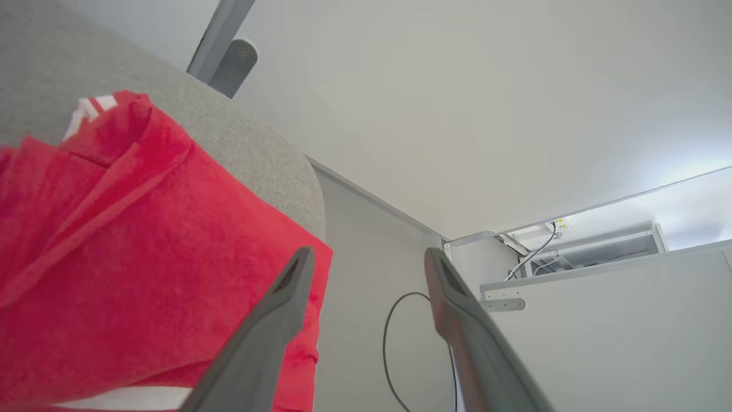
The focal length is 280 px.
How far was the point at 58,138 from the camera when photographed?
0.536 ft

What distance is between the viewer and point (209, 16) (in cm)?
36.3

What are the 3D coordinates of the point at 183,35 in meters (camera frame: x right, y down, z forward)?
(-0.247, -0.229, 0.377)

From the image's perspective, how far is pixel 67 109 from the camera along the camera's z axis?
6.77 inches

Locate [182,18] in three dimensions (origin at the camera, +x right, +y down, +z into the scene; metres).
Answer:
(-0.234, -0.237, 0.354)

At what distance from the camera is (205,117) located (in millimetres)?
247

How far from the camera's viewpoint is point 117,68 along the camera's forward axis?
205mm

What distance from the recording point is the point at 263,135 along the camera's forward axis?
29.8 cm

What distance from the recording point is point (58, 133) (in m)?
0.165

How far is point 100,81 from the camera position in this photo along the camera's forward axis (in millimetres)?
192

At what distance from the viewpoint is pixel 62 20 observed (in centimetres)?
18.7

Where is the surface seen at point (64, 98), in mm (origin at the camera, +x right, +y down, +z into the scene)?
(-193, -67, 173)
